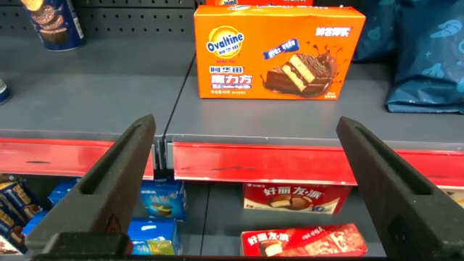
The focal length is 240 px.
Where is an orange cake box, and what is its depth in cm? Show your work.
Location: (276, 50)
Edge pixels: (197, 51), (352, 53)
Span in pixels = sqrt((352 - 197)**2 + (53 - 51)**2) = 155 px
Real span ~ 17.8 cm
Distance = focal length * real span / span in pixels = 240 * 17.8 / 155 = 27.6 cm
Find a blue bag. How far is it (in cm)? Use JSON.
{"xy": [428, 89], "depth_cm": 27.1}
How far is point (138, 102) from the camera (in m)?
0.30
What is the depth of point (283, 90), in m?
0.30
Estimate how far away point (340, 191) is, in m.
0.57
